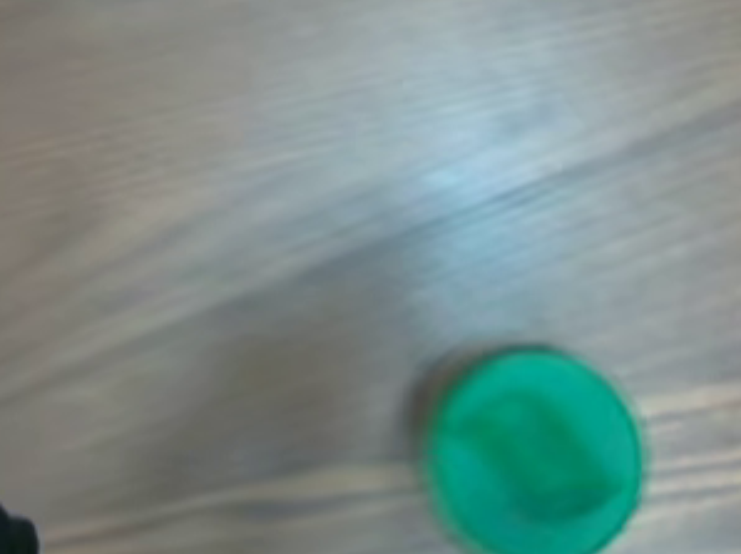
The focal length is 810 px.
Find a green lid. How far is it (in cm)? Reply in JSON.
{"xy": [533, 435], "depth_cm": 23.9}
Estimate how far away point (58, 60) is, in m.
0.324
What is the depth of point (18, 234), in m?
0.321
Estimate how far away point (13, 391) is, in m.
0.319
